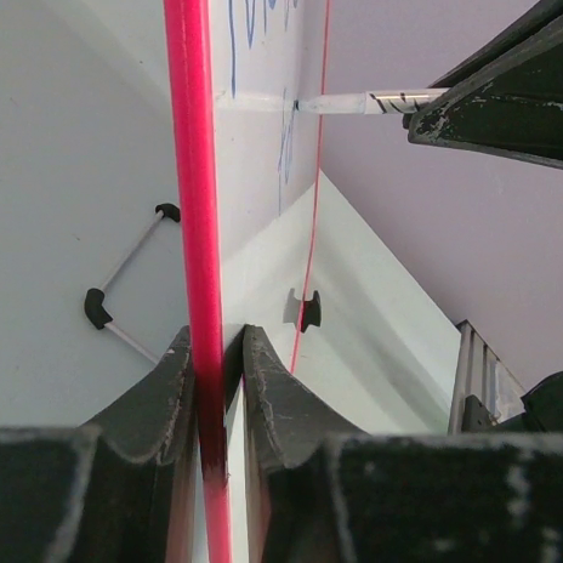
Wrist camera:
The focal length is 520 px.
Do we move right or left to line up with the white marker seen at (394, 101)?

right

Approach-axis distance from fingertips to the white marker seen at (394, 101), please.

roughly 4.8 inches

